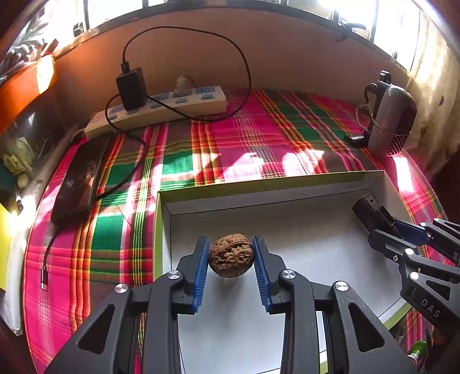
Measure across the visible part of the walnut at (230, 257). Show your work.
Real size ≈ 2.8 cm
Edge pixels: (222, 236), (238, 276)
Apparent size = √((238 − 222)² + (276 − 236)²) = 43 px
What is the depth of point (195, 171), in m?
0.184
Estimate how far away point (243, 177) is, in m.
0.181
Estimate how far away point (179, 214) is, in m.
0.150
